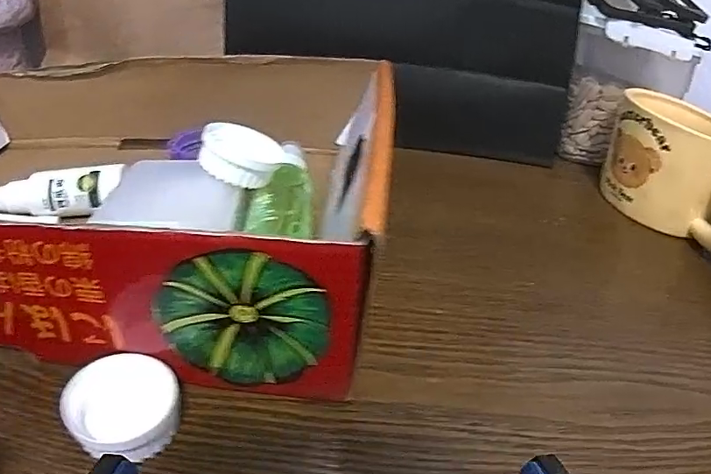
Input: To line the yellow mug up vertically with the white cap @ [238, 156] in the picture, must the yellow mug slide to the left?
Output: yes
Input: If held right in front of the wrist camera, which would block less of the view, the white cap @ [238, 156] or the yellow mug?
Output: the white cap
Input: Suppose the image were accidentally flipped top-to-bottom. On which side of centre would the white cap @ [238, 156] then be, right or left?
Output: left
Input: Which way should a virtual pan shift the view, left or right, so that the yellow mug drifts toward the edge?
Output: left
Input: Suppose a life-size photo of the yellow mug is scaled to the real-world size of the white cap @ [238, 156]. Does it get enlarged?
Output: no
